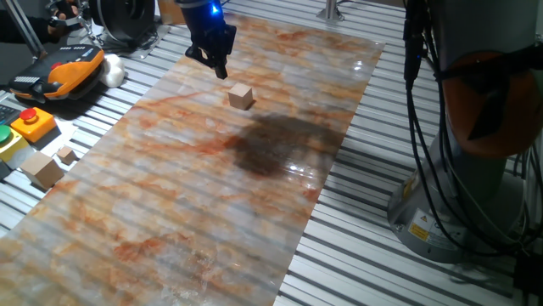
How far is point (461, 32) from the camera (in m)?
0.474
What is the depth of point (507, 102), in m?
0.469
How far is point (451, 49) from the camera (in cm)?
49.1
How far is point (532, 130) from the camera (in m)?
0.477
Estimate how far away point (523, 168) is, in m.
0.520
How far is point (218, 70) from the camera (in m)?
0.817
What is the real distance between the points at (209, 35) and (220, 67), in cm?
7.6
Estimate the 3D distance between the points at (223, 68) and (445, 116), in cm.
46.8
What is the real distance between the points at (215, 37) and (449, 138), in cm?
47.2
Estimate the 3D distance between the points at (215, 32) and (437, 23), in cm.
42.5
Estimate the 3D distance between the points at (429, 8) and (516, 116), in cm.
17.4
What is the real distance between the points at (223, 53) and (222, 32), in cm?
4.7
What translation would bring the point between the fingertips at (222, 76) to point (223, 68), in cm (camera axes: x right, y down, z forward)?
0.4, -1.3, -1.5
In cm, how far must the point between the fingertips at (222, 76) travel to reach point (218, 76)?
2.1
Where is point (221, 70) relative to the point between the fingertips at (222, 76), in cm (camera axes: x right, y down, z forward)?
0.0, -0.7, -2.6
